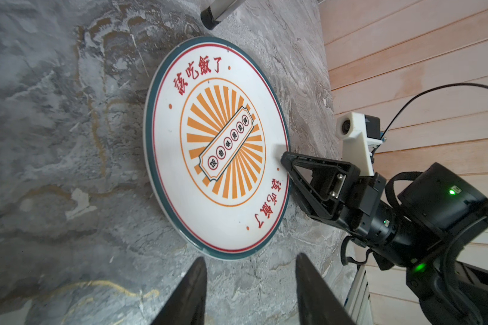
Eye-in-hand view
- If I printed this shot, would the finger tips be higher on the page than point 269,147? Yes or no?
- no
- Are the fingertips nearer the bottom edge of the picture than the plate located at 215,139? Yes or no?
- yes
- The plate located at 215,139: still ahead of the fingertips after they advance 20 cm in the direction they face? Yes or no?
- no
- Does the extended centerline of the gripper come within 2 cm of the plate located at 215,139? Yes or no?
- no
